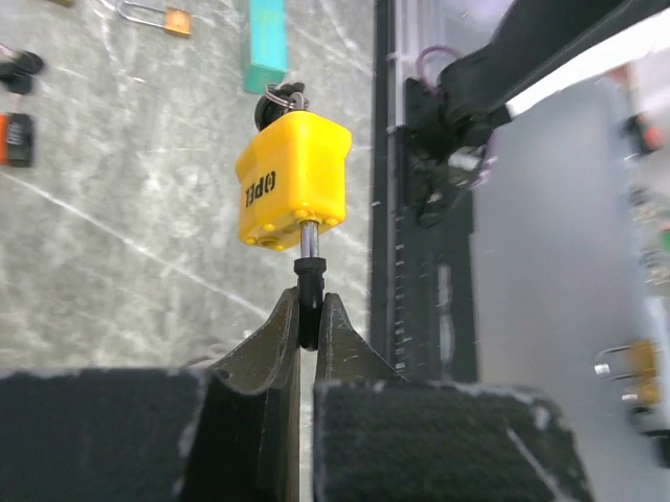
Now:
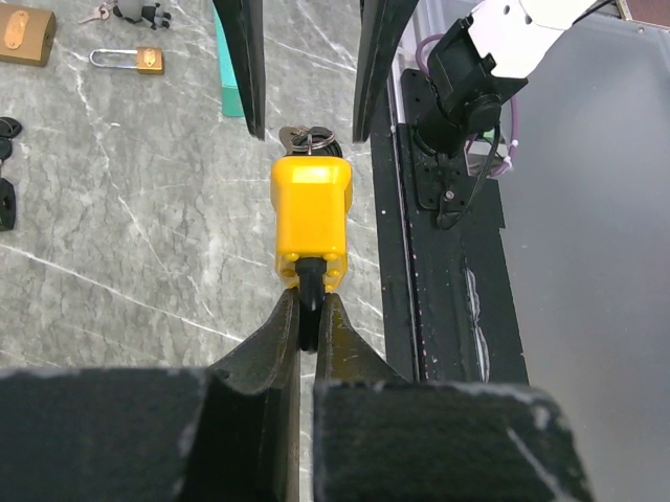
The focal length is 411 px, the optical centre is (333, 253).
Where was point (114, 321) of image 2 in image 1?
[126, 269]
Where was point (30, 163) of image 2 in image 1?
[51, 103]
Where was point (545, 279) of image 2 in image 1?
[501, 282]
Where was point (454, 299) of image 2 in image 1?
[428, 289]
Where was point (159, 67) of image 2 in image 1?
[187, 31]
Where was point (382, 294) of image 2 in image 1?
[369, 276]
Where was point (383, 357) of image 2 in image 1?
[364, 331]
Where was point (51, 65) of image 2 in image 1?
[77, 7]
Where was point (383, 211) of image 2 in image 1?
[376, 203]
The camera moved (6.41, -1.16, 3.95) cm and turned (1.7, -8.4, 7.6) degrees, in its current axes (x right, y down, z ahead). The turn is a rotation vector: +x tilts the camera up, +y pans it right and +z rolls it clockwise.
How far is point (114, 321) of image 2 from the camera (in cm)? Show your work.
Same point in image 1: (126, 269)
Lens distortion: small
Without the rotation = (126, 269) rotated by (-1.7, 8.4, -7.6) degrees = (201, 302)
Disparity in x = 201 - 114 = 87 px
Pixels from centre = 201 - 333 = -132 px
Depth = (focal length × move right - pixels from centre × move ahead) / disparity = (411 × 6.41 - (-132) × 3.95) / 87 = (2634.51 - (-521.4)) / 87 = 3155.91 / 87 = 36.3 cm
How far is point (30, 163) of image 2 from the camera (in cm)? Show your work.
Same point in image 1: (51, 103)
Lens distortion: small
Without the rotation = (51, 103) rotated by (-1.7, 8.4, -7.6) degrees = (119, 160)
Disparity in x = 119 - 30 = 89 px
Pixels from centre = 119 - 333 = -214 px
Depth = (focal length × move right - pixels from centre × move ahead) / disparity = (411 × 6.41 - (-214) × 3.95) / 89 = (2634.51 - (-845.3)) / 89 = 3479.81 / 89 = 39.1 cm
